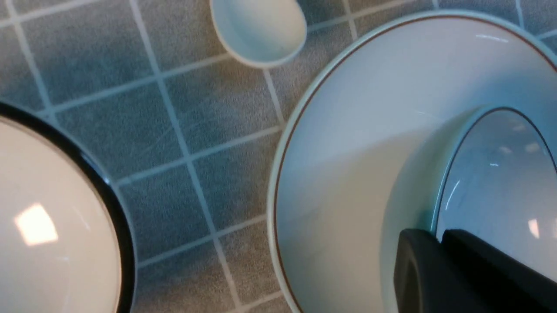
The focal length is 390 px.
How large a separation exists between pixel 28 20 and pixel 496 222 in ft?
0.76

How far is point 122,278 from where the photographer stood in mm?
127

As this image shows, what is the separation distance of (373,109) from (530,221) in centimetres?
10.3

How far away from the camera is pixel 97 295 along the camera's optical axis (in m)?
0.13

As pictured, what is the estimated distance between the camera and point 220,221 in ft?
0.61

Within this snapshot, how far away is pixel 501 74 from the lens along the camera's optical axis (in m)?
0.19

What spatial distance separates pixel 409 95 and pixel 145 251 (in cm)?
14.2

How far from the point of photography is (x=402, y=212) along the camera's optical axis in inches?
7.48

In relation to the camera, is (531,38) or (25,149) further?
(531,38)

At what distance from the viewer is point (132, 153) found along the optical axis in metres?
0.17

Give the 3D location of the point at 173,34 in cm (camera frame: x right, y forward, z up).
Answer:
(-4.6, 17.2, 5.5)

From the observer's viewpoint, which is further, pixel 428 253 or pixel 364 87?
pixel 364 87

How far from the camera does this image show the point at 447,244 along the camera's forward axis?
10.5 centimetres

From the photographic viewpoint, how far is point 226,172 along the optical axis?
0.603ft

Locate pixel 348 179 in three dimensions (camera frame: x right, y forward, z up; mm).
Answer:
(32, 185, -8)

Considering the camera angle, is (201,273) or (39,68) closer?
(39,68)

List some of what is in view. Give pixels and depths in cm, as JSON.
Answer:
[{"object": "plate", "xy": [357, 131], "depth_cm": 18.2}, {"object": "small spoon", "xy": [261, 30], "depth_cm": 16.5}, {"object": "bowl", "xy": [500, 182], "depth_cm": 19.7}]

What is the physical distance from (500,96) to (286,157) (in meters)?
0.11
